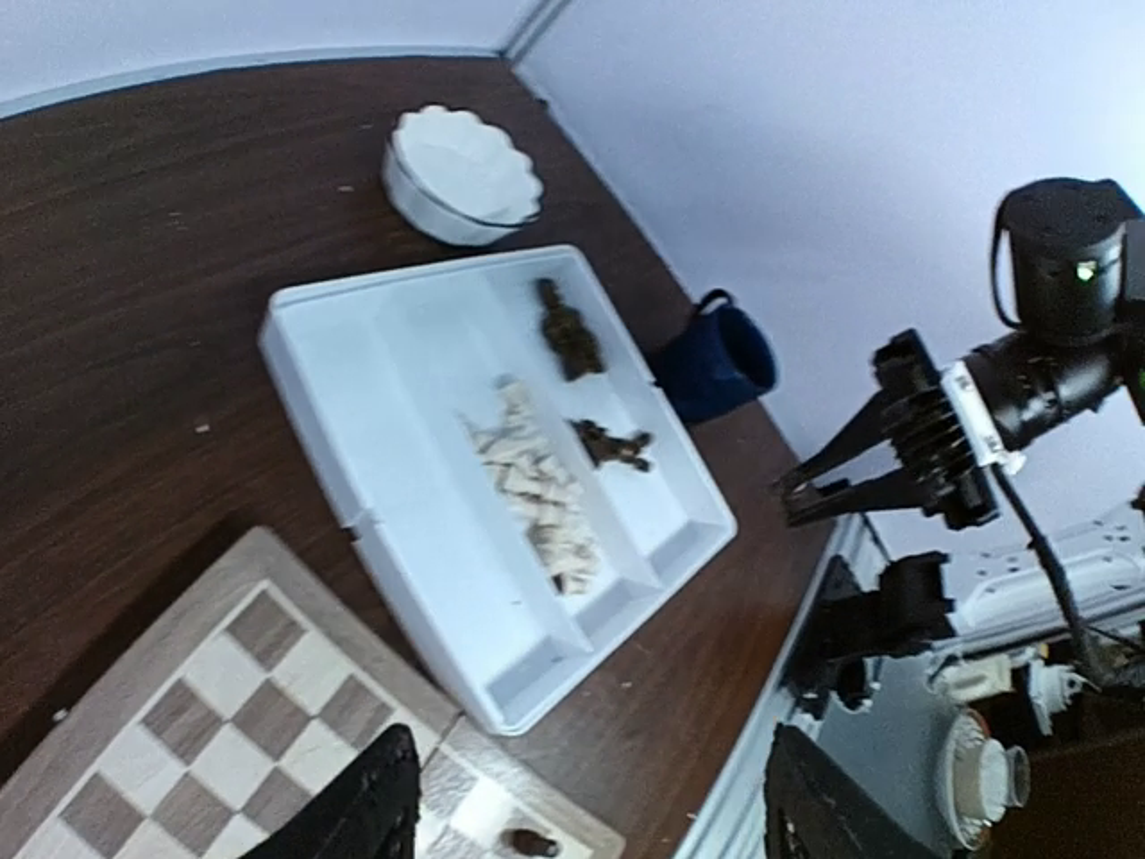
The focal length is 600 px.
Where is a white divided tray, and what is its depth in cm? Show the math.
Position in the image: (383, 358)
Endpoints: (394, 272), (612, 648)
Span in the image = sqrt((612 - 394)^2 + (648 - 272)^2) = 435 px
Physical span ≈ 27.3 cm
Depth = focal length * physical span / span in the image = 600 * 27.3 / 435 = 37.7 cm
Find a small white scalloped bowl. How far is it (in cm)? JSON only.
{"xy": [455, 178], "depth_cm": 47.8}
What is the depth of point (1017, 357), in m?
0.242
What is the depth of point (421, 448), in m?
0.368
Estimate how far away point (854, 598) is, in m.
0.542
